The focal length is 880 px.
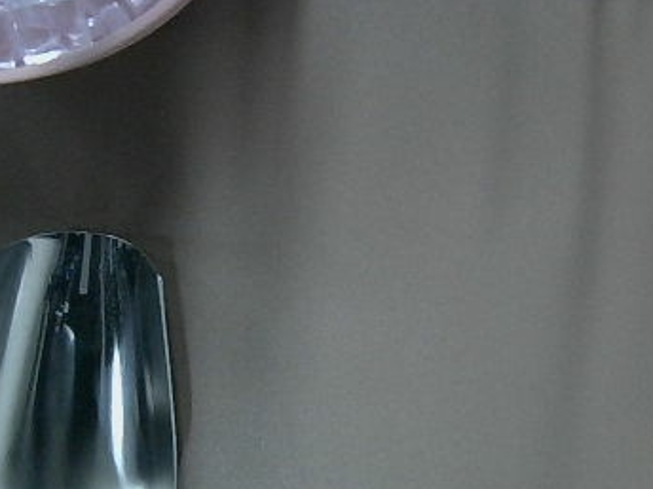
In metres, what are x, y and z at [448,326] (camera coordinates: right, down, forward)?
(0.050, 0.034, 0.357)

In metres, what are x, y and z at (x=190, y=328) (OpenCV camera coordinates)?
(-0.055, 0.034, 0.355)

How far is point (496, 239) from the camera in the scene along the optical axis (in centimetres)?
35.7

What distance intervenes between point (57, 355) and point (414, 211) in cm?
15.0

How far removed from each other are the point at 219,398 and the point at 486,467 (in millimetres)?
114

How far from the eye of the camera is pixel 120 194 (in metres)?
0.352

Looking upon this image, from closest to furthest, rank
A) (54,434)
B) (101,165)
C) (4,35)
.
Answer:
1. (4,35)
2. (54,434)
3. (101,165)

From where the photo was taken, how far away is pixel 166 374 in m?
0.341

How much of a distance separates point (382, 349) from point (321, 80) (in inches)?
4.35

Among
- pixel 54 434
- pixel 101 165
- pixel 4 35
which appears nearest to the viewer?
pixel 4 35

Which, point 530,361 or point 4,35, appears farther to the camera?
point 530,361

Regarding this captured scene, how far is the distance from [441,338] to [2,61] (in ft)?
0.638

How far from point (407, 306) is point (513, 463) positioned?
0.261ft

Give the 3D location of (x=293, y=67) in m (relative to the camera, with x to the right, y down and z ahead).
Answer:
(-0.013, -0.070, 0.352)

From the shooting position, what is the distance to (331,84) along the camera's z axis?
13.90 inches

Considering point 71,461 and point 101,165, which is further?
point 101,165

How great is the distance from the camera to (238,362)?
1.166 ft

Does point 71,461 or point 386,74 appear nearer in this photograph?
point 71,461

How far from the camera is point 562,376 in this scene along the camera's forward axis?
359 millimetres

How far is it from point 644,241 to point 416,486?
13.6 cm

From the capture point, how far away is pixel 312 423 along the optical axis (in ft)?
1.172

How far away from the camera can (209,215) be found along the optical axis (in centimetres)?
35.3

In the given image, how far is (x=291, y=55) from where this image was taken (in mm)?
352
